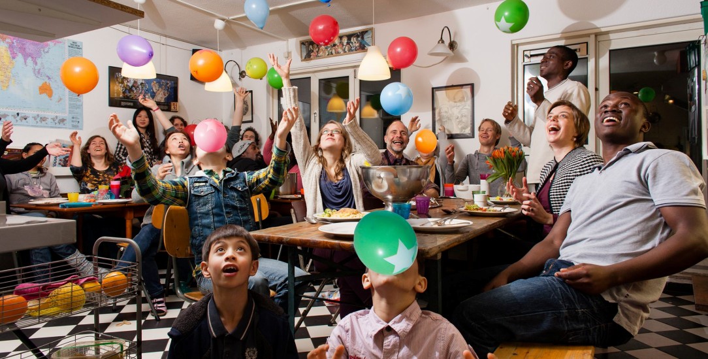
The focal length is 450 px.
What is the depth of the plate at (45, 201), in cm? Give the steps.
Opposite edges: (27, 202), (68, 200)
Physical size ≈ 35.5 cm
Size in the image = √((68 − 27)² + (202 − 200)²) = 41 px
Depth = focal length × physical size ÷ size in the image = 450 × 35.5 ÷ 41 = 389.6 cm
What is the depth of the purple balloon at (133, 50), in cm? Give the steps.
Opposite edges: (116, 50), (153, 50)
Physical size ≈ 34.2 cm
Size in the image = 153 − 116 = 37 px
Depth = focal length × physical size ÷ size in the image = 450 × 34.2 ÷ 37 = 415.9 cm
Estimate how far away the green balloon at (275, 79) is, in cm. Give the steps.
Opposite edges: (267, 71), (281, 88)
Physical size ≈ 28.6 cm
Size in the image = √((281 − 267)² + (88 − 71)²) = 22 px
Depth = focal length × physical size ÷ size in the image = 450 × 28.6 ÷ 22 = 585.0 cm
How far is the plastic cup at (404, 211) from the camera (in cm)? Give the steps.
Opposite edges: (392, 204), (416, 218)
Physical size ≈ 11.0 cm
Size in the image = √((416 − 392)² + (218 − 204)²) = 28 px
Depth = focal length × physical size ÷ size in the image = 450 × 11.0 ÷ 28 = 176.8 cm
